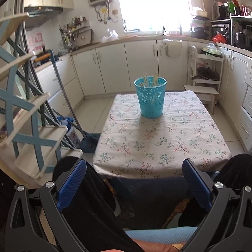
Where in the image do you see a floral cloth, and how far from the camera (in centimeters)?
(159, 141), 42.1 centimeters

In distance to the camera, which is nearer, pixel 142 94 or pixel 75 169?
pixel 75 169

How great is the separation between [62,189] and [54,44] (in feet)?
7.768

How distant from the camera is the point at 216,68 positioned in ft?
3.254

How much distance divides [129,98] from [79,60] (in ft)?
3.860

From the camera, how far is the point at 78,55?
4.278 ft

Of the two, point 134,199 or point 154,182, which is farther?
point 154,182

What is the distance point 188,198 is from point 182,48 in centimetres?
144.0

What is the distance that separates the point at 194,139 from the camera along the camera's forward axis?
1.292ft

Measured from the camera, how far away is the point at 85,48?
1.233 metres

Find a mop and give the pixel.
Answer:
(70, 108)

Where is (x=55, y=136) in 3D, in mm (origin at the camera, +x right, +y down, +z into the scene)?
(-287, 43, 425)

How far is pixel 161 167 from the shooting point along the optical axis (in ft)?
1.106

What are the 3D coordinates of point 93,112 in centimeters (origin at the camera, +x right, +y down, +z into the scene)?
(-41.1, -17.9, 148.7)

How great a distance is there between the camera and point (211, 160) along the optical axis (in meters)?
0.305

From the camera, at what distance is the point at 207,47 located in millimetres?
810

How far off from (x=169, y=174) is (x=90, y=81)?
1.600 metres

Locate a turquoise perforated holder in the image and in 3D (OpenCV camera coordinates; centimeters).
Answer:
(150,97), at (9.5, -11.3, 45.1)

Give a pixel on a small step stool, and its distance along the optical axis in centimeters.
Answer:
(202,93), 97.8 centimeters

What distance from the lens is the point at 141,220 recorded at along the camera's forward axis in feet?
1.740

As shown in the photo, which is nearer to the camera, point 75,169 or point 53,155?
point 75,169
